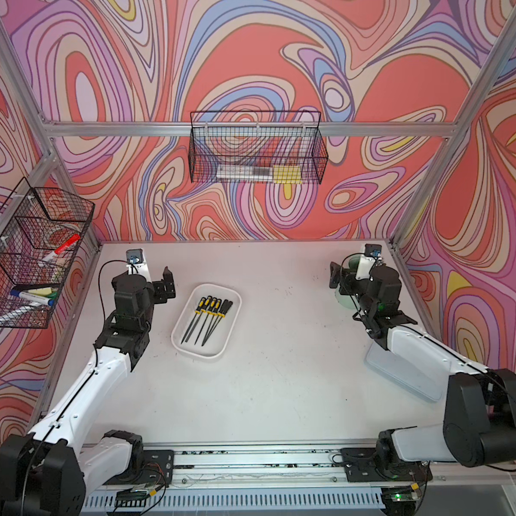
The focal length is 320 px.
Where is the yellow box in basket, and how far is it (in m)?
(294, 173), 0.931 m
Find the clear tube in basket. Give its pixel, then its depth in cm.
(265, 173), 83.2 cm
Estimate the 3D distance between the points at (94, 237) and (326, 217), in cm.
89.0
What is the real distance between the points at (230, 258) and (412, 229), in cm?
69.4
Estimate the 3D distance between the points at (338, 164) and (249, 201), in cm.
32.2
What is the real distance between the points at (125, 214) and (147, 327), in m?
0.651
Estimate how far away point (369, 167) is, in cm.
104.6
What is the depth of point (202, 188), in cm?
109.4
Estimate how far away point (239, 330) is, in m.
0.991
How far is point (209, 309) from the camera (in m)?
1.023
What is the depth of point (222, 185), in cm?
109.0
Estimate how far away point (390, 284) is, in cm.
65.5
